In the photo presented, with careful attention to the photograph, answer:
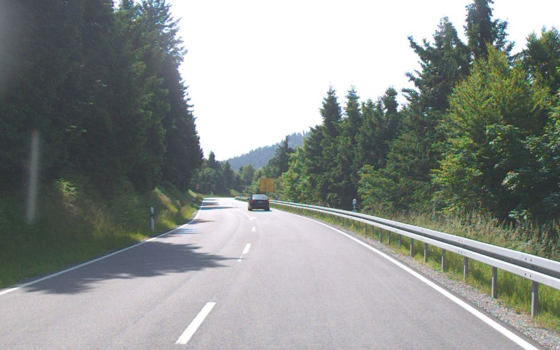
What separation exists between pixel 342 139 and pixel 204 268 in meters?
63.2

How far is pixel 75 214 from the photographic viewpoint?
2743 centimetres

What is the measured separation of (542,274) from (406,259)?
8.98m

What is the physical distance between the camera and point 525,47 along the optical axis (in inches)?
1398

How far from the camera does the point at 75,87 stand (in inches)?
1121

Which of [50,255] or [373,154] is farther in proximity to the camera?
[373,154]

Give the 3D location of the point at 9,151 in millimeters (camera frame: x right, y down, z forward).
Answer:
(-8138, -664, 23633)

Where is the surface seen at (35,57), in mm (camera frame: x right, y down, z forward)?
(-7690, -3528, 24676)

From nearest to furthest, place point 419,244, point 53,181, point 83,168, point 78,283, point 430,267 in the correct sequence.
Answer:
point 78,283 < point 430,267 < point 419,244 < point 53,181 < point 83,168

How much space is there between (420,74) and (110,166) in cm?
2138

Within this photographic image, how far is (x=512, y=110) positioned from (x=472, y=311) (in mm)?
22927

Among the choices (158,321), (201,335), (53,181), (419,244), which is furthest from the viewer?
(53,181)

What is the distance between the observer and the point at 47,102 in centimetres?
2712

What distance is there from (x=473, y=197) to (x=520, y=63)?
19.2ft

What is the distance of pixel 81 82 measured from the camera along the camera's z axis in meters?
29.3

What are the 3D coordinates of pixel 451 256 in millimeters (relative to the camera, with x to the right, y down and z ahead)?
(3516, 1603, 15279)

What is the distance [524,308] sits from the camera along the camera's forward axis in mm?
10007

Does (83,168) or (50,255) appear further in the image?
(83,168)

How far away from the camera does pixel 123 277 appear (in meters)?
14.8

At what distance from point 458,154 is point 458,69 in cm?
416

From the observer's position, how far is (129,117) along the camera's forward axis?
131 ft

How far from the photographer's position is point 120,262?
18132 mm

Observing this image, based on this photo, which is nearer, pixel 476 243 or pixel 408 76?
pixel 476 243
